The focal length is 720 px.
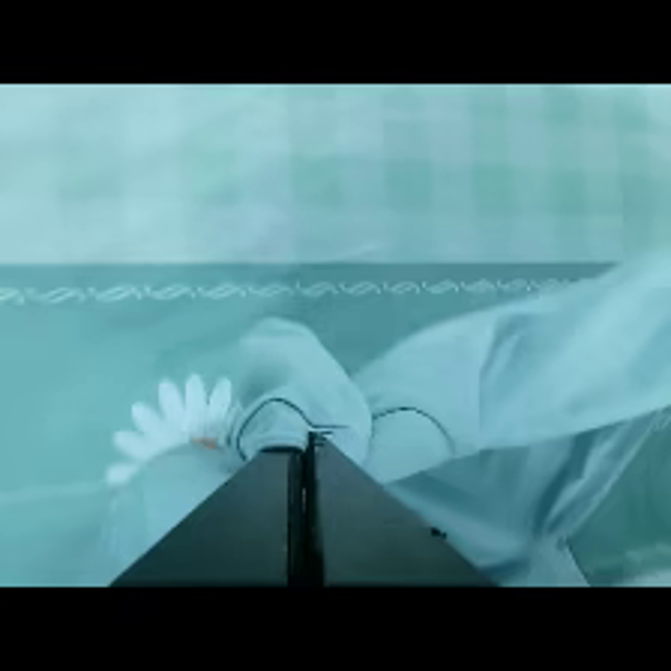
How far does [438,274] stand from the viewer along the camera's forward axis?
0.545 metres

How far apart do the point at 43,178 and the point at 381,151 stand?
240 millimetres

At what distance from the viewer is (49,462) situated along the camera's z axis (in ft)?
1.384

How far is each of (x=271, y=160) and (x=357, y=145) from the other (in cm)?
7.1

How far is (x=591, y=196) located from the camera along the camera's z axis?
61.3cm

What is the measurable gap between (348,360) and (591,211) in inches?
10.55

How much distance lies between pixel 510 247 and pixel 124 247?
0.992ft

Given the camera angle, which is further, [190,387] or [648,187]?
[648,187]

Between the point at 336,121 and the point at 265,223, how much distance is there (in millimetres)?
98

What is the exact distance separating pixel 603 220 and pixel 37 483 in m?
0.492

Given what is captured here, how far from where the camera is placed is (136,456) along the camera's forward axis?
439 millimetres

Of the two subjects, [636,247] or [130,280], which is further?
[636,247]

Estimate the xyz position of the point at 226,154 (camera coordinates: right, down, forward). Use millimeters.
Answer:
(-58, -130, 486)

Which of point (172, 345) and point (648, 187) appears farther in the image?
point (648, 187)

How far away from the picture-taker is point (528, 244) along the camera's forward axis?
1.907ft

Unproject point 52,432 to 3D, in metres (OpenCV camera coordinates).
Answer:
(-0.153, 0.051, 0.424)

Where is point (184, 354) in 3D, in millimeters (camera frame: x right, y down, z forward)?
(-82, 5, 459)

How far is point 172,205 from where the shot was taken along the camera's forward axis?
0.467 m

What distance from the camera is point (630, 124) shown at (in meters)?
0.638

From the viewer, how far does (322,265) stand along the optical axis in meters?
0.506

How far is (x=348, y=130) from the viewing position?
1.721 ft
